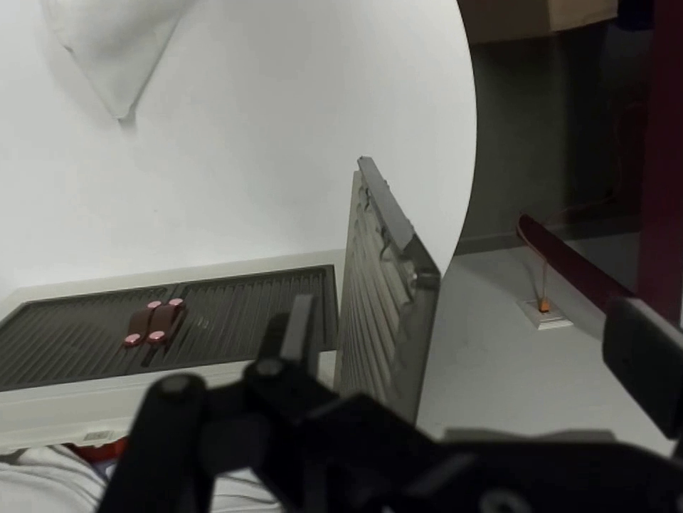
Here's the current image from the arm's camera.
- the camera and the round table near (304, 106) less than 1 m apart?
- Yes.
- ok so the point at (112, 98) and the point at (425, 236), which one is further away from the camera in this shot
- The point at (425, 236).
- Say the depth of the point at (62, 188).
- 0.684 m.
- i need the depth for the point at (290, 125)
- 0.658 m.
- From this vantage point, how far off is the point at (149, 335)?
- 0.543 m.
